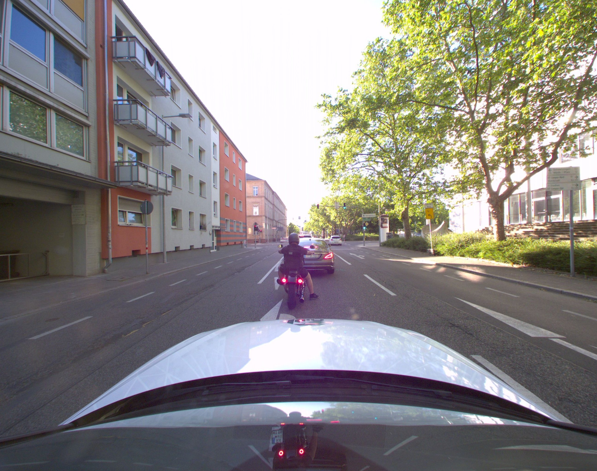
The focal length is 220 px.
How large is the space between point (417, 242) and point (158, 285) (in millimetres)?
17284

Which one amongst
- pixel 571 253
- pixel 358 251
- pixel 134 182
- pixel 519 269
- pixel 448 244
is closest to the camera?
pixel 571 253

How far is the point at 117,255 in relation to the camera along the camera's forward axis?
10.1 meters

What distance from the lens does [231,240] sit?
25.2 metres

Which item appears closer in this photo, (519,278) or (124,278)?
(519,278)

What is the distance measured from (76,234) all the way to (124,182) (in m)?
2.72

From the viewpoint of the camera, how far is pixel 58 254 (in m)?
9.06

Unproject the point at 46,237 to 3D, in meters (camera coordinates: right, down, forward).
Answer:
(-10.39, 0.15, 9.07)

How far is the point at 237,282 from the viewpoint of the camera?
7740 millimetres

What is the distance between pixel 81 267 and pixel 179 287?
5.21 m

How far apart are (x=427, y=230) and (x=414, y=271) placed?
10.7 meters

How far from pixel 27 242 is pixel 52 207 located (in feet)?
5.73

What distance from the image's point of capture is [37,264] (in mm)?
9052

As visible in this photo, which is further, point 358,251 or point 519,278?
point 358,251

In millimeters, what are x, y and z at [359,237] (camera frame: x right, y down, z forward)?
(13282, 855, 52127)

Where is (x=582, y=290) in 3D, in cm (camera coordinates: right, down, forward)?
(716, 142, 570)

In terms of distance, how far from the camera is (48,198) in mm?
8076

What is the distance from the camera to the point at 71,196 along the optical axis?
29.1ft

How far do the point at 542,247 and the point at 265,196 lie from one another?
1773 inches

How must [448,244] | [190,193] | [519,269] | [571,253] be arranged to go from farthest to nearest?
[190,193]
[448,244]
[519,269]
[571,253]

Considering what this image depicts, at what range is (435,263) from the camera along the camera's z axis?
11.7 metres

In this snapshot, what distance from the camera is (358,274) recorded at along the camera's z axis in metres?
8.62

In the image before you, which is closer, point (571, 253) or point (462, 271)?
point (571, 253)
